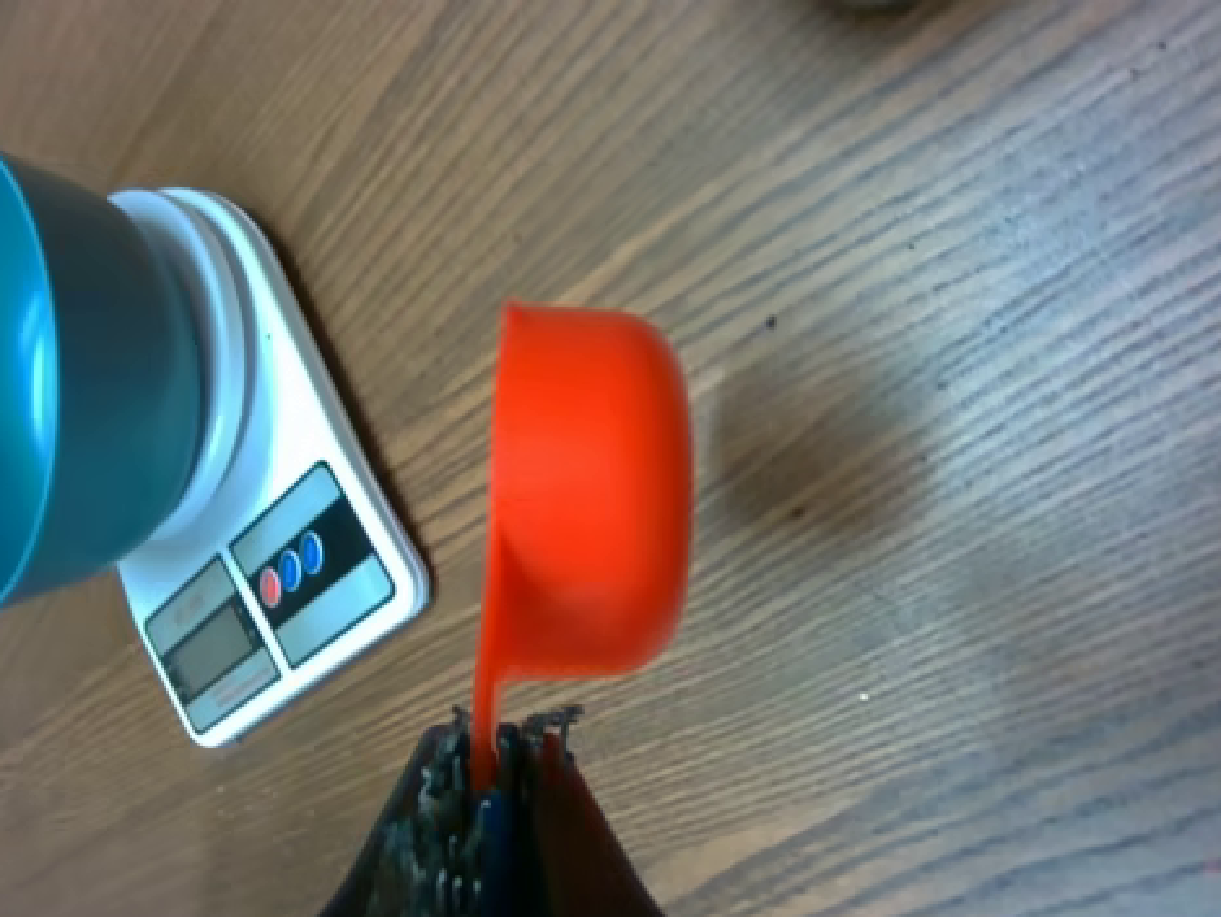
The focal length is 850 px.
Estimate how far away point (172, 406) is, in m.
0.29
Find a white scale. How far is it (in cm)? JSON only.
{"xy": [276, 575], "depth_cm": 31.8}
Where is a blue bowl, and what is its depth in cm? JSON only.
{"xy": [29, 346], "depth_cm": 36.7}
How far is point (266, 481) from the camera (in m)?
0.32
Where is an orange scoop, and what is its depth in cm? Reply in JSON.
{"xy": [588, 476], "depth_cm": 11.5}
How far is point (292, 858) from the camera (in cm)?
34.7
